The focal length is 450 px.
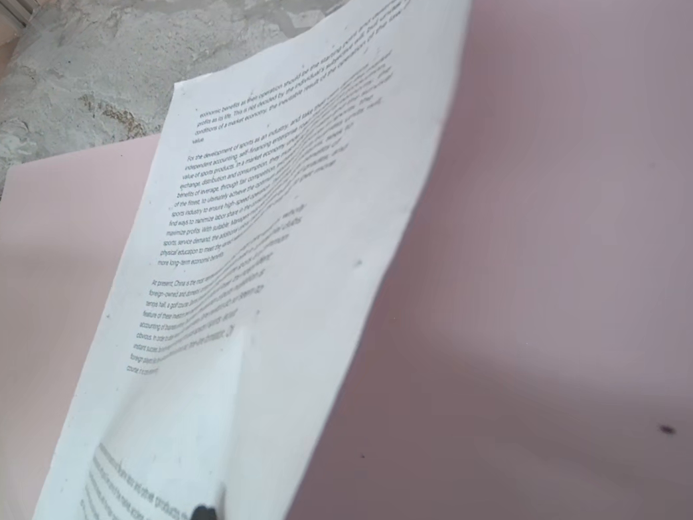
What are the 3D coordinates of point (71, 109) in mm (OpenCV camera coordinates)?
(-240, -127, 347)

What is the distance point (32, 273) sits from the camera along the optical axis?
26.9 centimetres

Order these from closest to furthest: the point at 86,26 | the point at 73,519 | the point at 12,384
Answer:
the point at 73,519 → the point at 12,384 → the point at 86,26

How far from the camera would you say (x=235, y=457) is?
90 millimetres

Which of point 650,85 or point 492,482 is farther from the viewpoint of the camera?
point 650,85

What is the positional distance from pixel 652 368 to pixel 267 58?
0.21 metres

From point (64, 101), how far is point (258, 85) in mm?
240

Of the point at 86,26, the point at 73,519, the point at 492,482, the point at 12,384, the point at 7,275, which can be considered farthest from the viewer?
the point at 86,26

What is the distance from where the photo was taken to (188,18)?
0.32 m

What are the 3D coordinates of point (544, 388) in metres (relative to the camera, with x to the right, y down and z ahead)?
(0.053, 0.035, 0.150)

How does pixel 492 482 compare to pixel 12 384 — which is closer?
pixel 492 482

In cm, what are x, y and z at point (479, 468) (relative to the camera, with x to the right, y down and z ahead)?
(3.6, 5.7, 14.6)

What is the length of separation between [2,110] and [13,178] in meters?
0.16

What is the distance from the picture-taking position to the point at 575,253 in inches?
6.42

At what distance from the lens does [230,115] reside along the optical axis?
243 mm

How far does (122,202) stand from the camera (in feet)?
0.85

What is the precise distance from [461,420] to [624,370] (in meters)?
0.04

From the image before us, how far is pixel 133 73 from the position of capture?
0.33 meters

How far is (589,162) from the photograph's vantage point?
0.17 meters

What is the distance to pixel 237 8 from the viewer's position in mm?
301

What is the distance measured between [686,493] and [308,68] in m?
0.19

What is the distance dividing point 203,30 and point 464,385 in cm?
28.0

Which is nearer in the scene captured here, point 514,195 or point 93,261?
point 514,195
